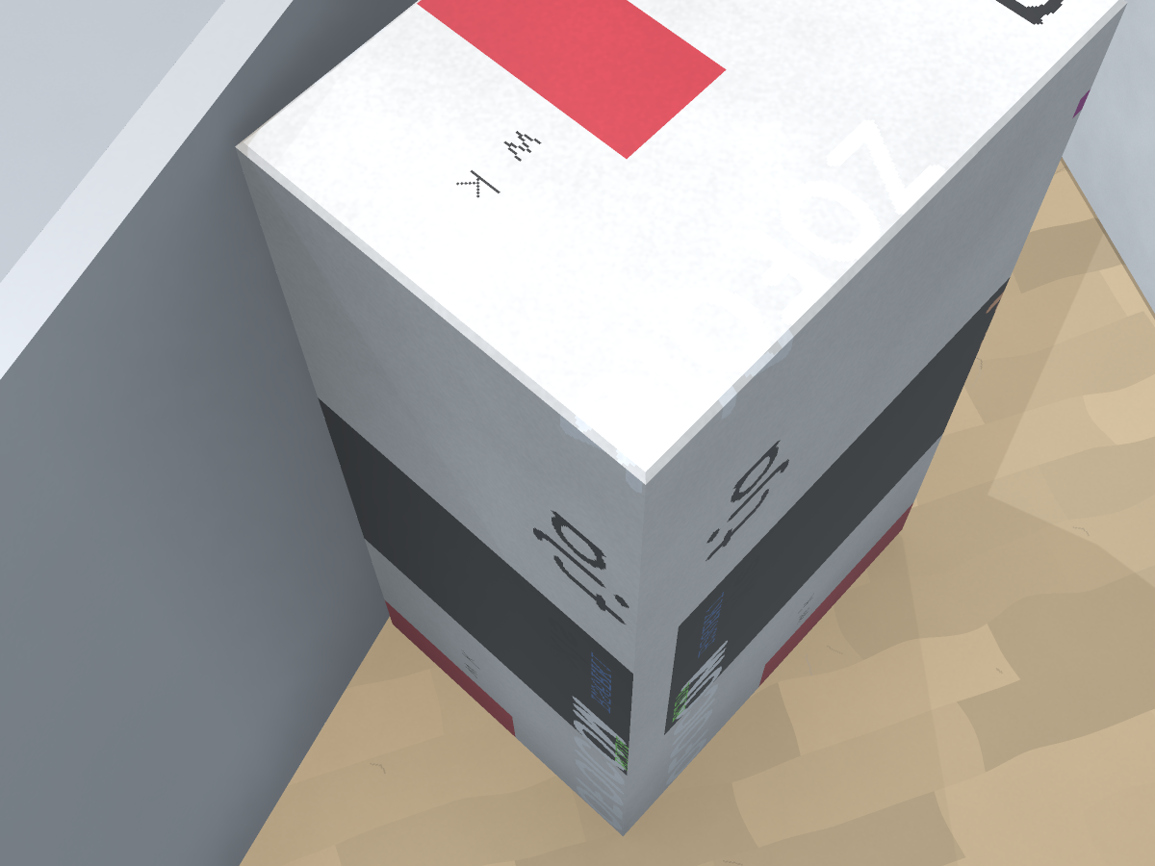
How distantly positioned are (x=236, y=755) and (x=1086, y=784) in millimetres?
165

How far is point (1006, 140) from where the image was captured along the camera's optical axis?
7.61 inches

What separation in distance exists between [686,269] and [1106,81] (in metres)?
0.72

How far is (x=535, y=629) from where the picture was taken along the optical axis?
0.25m

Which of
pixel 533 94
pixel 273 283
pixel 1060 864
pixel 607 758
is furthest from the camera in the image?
pixel 1060 864

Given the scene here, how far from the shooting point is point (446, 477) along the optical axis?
0.22 m

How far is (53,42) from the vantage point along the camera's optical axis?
401 mm

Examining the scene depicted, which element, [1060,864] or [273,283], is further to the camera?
[1060,864]

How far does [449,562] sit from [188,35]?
0.667ft

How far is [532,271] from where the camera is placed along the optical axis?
0.587 ft

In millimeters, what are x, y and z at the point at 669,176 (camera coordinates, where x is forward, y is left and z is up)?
(185, -11, 30)

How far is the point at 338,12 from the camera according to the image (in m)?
0.20

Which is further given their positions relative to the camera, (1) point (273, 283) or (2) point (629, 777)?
(2) point (629, 777)

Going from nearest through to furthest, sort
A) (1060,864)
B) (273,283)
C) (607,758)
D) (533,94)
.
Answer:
(533,94), (273,283), (607,758), (1060,864)

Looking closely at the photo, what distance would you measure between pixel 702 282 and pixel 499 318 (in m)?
0.02

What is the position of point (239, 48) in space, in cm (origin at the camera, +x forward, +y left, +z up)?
(18.6, 3.9, 4.5)

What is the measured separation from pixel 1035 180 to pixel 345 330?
0.316 ft

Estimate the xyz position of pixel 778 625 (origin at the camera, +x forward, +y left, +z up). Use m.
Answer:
(0.295, -0.037, -0.036)

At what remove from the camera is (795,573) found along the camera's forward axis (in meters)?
0.27

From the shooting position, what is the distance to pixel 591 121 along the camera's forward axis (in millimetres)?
188

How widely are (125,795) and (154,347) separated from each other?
85 millimetres

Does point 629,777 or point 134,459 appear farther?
point 629,777

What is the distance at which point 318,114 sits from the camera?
0.19 meters
